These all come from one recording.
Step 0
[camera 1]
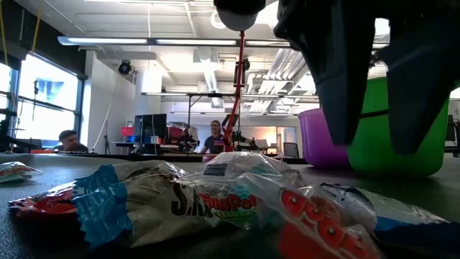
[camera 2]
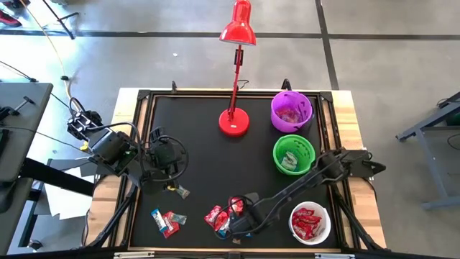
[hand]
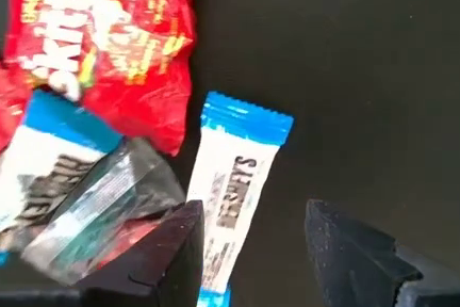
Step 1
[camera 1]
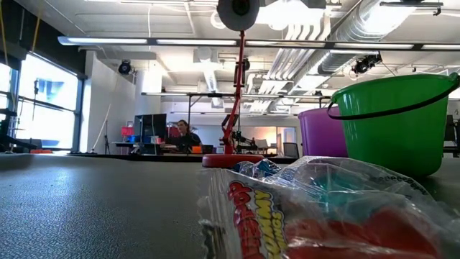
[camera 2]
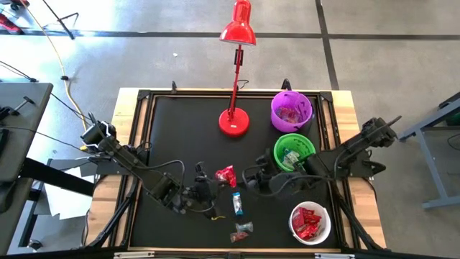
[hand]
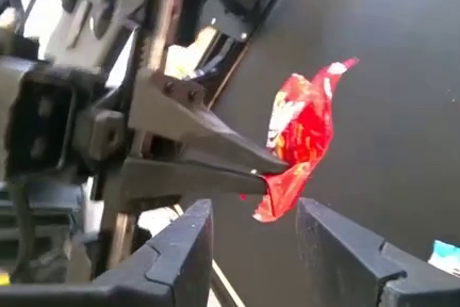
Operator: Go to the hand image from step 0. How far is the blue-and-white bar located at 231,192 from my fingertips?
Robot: About 2.9 cm
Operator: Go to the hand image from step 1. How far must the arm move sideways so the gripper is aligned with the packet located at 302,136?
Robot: Right 2.3 cm
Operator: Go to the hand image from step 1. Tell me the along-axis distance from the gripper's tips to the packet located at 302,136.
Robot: About 5.1 cm
